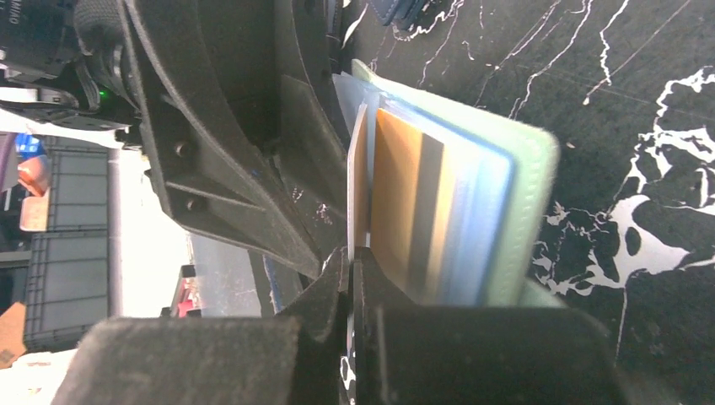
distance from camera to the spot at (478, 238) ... 144 mm
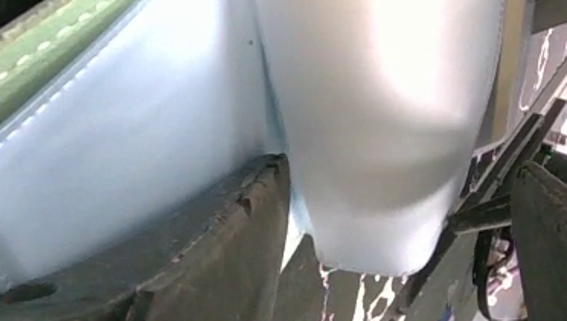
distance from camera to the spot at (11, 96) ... 91 mm
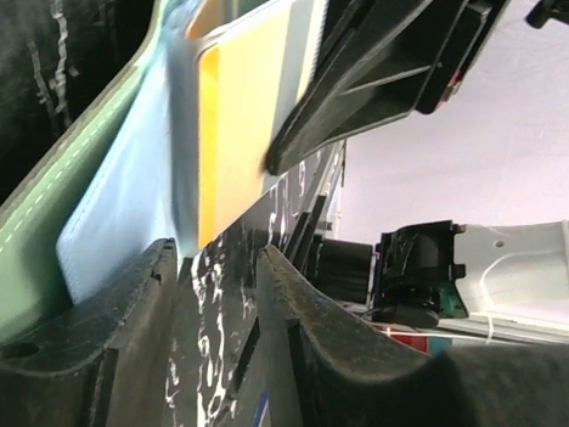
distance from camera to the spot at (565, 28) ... 634 mm
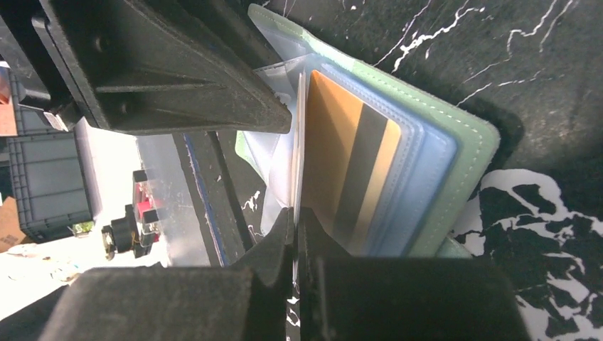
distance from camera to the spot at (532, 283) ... 89 mm
